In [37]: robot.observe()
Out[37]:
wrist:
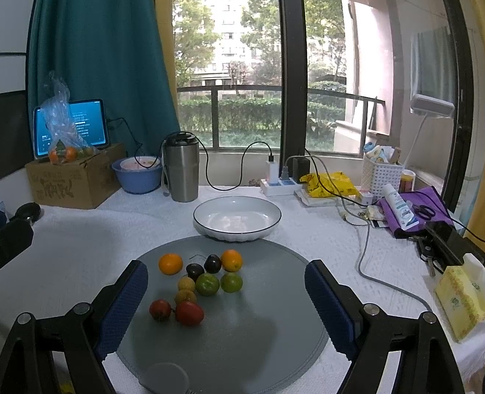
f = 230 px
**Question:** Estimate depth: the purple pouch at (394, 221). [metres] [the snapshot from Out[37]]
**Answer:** The purple pouch at (394, 221) sits about 0.414 metres away.

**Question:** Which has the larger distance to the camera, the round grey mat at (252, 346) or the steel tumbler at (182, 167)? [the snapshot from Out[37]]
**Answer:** The steel tumbler, by depth.

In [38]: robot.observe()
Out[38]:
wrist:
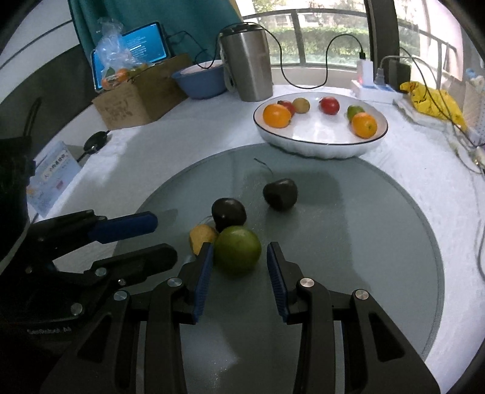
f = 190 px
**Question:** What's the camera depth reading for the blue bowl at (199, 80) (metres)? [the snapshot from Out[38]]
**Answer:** Looks like 0.358 metres.

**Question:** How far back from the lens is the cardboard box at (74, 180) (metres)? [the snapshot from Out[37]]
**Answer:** Somewhere near 0.460 metres.

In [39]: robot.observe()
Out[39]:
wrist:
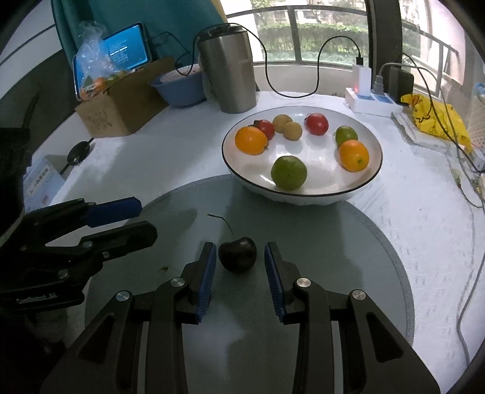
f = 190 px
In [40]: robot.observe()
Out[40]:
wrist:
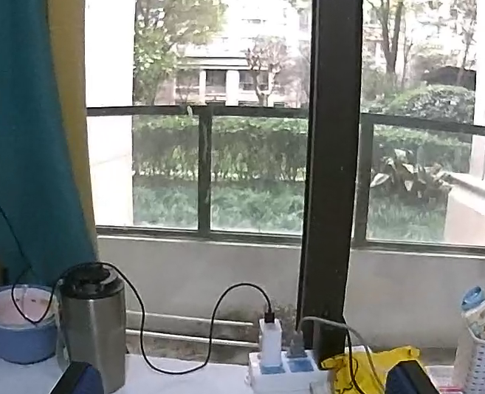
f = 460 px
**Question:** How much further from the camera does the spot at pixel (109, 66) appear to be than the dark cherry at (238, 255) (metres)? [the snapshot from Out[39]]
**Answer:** The spot at pixel (109, 66) is farther by 0.159 metres.

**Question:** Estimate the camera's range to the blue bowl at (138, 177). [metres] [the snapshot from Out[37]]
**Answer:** Maybe 0.557 metres.

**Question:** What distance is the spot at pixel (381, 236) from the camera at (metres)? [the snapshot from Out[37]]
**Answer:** About 0.411 metres from the camera.

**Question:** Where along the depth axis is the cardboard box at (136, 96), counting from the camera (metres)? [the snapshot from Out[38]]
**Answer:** The camera is 0.334 metres from the cardboard box at (136, 96).

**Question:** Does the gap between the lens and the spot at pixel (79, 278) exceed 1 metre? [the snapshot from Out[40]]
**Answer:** no

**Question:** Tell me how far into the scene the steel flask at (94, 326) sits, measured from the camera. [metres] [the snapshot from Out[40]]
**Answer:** 0.535 metres.

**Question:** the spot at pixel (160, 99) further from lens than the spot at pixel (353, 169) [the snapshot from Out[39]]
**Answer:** yes

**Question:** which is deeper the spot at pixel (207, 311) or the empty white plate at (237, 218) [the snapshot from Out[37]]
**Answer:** That would be the empty white plate at (237, 218).

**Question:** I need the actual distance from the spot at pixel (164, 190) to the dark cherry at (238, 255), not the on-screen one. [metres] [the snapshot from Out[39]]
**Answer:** They're about 0.145 metres apart.

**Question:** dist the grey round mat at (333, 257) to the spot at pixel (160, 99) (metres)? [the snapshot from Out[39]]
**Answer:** Straight line: 0.499 metres.

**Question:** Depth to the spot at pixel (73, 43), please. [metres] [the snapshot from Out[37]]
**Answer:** The camera is 0.452 metres from the spot at pixel (73, 43).

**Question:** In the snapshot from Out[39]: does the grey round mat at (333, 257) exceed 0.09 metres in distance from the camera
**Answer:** yes

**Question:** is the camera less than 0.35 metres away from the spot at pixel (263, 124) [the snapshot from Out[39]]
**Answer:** yes

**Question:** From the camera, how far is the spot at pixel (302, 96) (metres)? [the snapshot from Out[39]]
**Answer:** That's 0.307 metres.

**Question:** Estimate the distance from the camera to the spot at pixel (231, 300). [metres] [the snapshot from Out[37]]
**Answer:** Roughly 0.283 metres.

